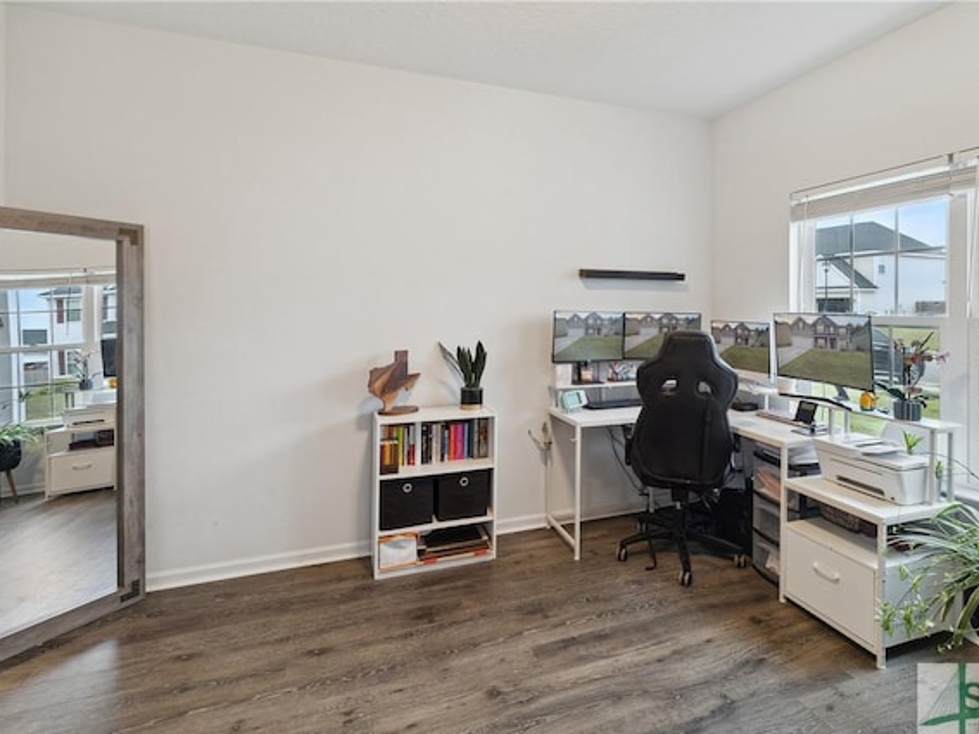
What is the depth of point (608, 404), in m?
3.40
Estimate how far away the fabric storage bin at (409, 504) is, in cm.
278.1
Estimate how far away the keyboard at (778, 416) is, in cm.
307.8
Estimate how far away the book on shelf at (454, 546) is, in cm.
293.9
